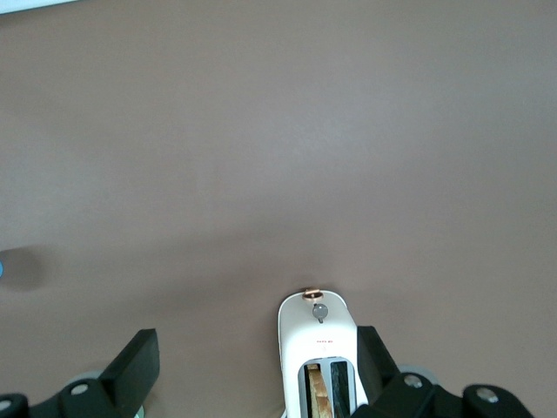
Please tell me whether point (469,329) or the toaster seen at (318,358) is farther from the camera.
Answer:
point (469,329)
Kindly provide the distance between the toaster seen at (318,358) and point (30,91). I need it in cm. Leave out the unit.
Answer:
69.2
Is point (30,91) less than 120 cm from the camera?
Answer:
Yes
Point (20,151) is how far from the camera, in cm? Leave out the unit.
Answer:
62.7
